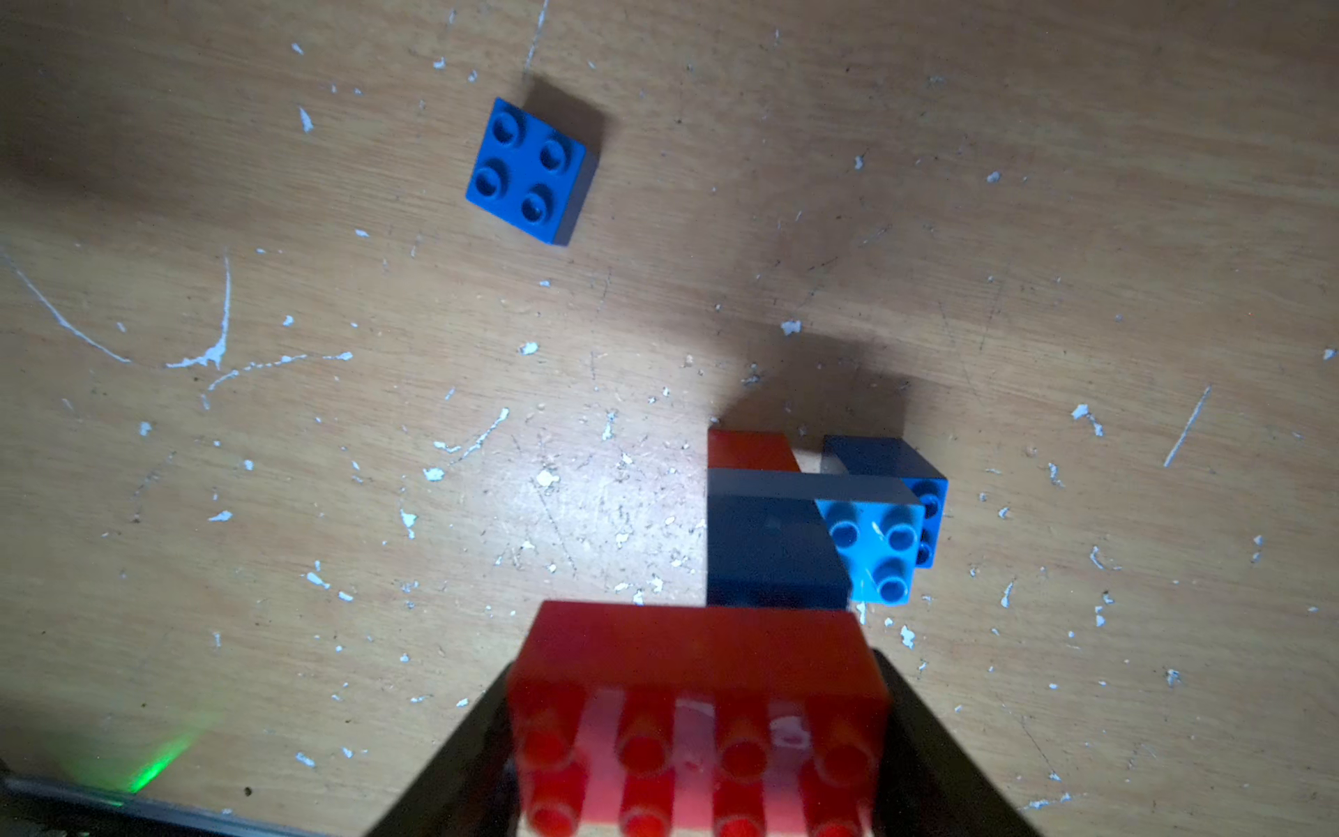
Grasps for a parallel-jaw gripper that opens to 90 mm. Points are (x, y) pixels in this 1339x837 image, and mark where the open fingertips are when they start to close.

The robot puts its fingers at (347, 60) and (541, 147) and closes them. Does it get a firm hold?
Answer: No

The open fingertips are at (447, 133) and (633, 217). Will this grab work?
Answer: Yes

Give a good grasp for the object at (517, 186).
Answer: [[467, 142], [609, 220]]

